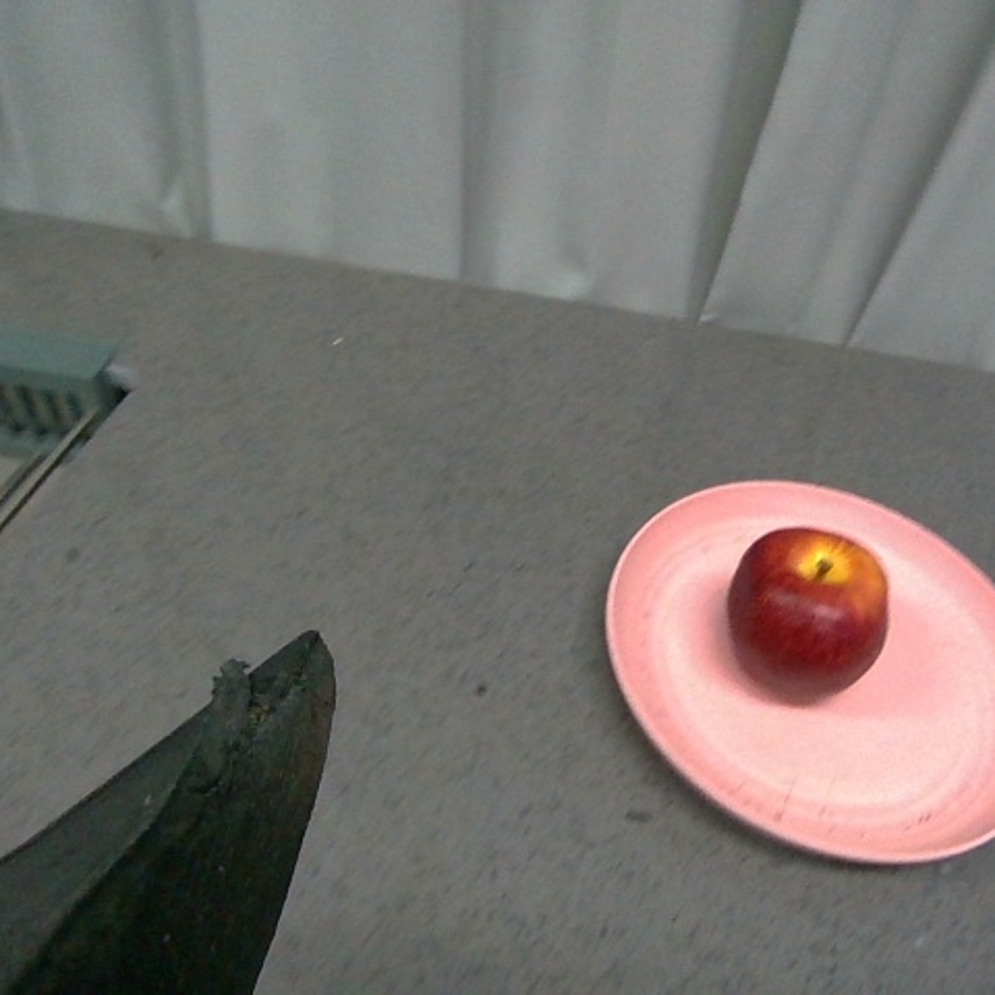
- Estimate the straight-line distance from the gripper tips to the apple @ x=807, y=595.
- 11.2 inches
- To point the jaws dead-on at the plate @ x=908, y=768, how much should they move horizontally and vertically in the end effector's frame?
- right 5.6 inches, then down 9.5 inches
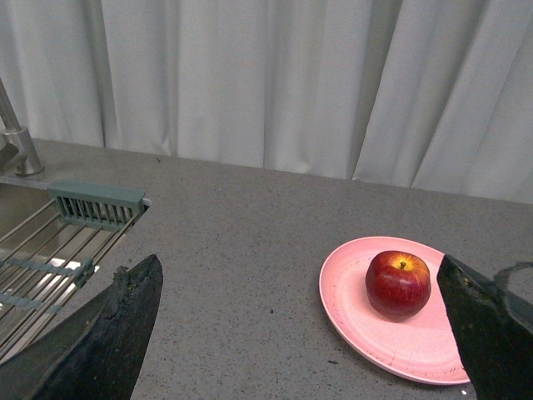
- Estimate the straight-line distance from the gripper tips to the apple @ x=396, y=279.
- 12.8 inches
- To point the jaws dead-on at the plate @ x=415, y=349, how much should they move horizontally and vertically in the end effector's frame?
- right 6.6 inches, then down 10.9 inches
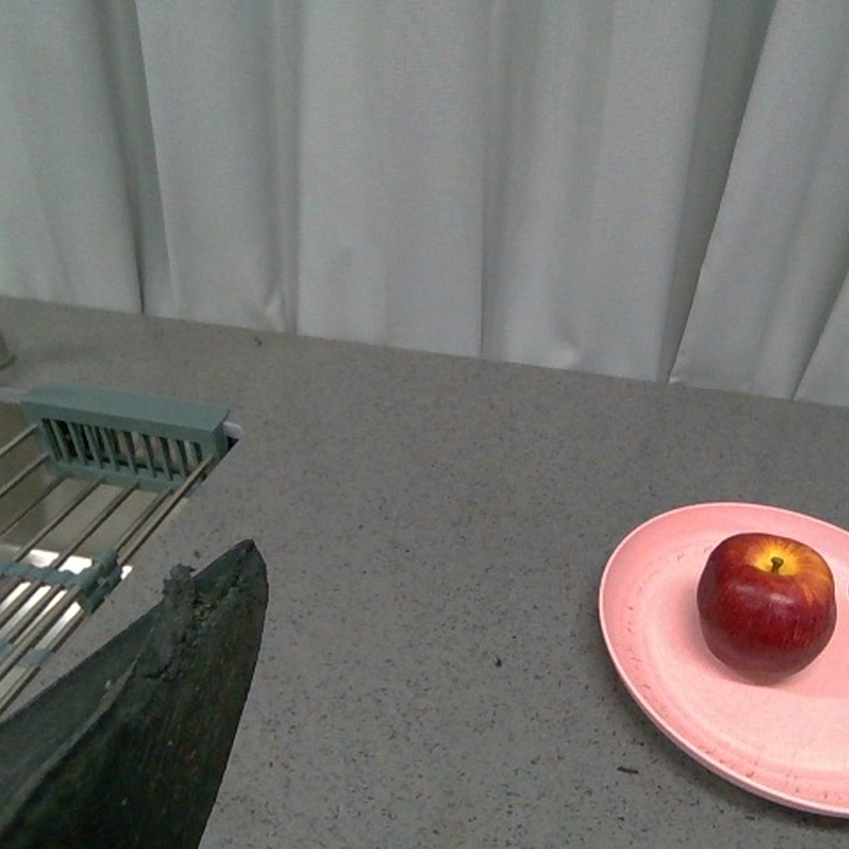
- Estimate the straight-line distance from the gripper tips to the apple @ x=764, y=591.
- 12.9 inches
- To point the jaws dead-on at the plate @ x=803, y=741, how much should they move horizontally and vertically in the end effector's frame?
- right 6.6 inches, then down 10.9 inches
